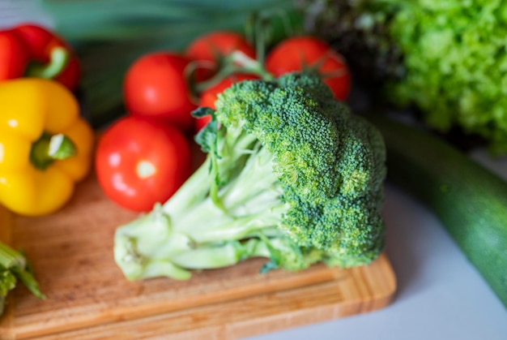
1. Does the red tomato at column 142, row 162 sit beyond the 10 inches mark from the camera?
yes
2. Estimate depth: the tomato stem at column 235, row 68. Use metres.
approximately 0.667 metres
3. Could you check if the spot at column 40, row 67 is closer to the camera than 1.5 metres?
yes
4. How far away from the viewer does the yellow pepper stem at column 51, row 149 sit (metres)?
approximately 0.591 metres
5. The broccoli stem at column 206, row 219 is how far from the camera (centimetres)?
approximately 57.1 centimetres
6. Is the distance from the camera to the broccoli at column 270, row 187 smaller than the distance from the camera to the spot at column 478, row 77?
yes
